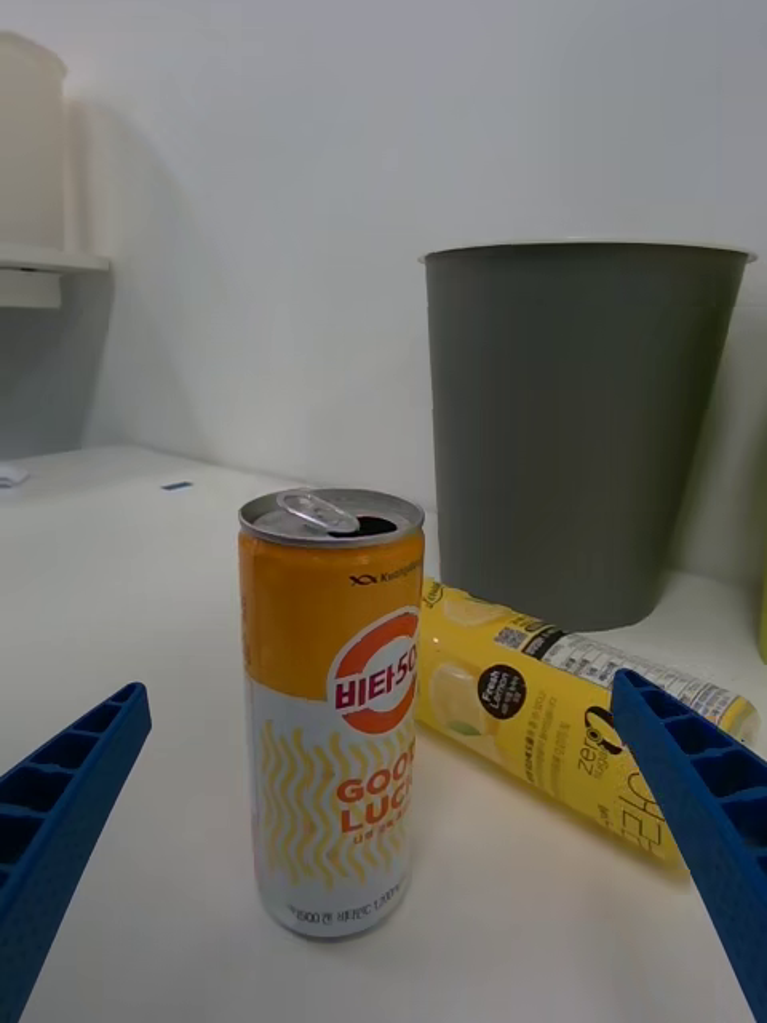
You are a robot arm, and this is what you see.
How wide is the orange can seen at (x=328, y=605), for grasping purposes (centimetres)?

4.8

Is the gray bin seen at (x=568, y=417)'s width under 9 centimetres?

no

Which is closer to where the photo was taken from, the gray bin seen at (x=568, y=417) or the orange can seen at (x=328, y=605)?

orange can

